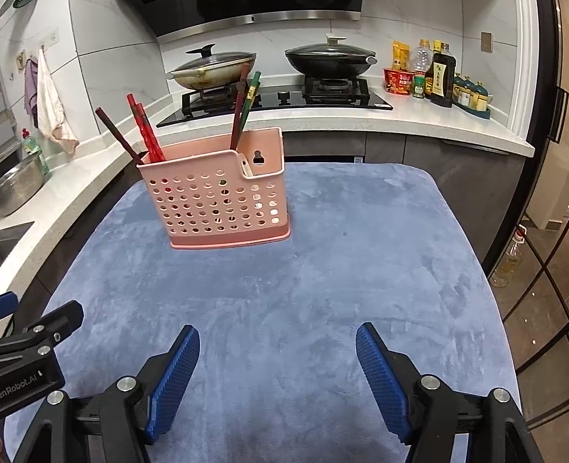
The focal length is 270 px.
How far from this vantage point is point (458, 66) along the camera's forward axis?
0.885 metres

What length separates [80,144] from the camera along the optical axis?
694 millimetres

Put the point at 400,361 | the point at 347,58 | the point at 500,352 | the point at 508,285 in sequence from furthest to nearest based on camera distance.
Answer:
the point at 508,285 → the point at 347,58 → the point at 500,352 → the point at 400,361

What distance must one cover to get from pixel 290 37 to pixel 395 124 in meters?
0.704

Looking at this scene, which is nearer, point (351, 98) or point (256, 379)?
point (256, 379)

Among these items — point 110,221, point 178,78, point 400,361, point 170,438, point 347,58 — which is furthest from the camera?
point 178,78

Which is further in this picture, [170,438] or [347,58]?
[347,58]

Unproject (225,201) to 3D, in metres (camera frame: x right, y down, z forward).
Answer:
(-0.074, -0.040, 0.337)

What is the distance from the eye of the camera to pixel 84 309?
1.016ft

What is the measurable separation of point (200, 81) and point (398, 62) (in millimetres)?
841

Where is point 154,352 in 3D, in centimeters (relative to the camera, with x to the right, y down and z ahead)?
(-15.0, 13.6, 26.0)

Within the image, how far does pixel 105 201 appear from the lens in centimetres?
57.9

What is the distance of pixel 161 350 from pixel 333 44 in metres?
0.975

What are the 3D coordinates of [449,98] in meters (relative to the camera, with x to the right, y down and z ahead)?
(0.635, -0.535, 0.805)

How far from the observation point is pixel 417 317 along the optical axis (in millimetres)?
268

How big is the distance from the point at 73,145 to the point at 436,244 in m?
1.056

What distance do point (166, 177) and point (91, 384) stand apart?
0.277 metres

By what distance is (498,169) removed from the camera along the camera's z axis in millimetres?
686

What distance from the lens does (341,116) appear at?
659mm

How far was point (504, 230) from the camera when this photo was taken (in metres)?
0.847

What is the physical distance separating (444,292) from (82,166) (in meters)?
0.938

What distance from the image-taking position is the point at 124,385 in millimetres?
58

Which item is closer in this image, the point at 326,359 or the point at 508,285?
the point at 326,359
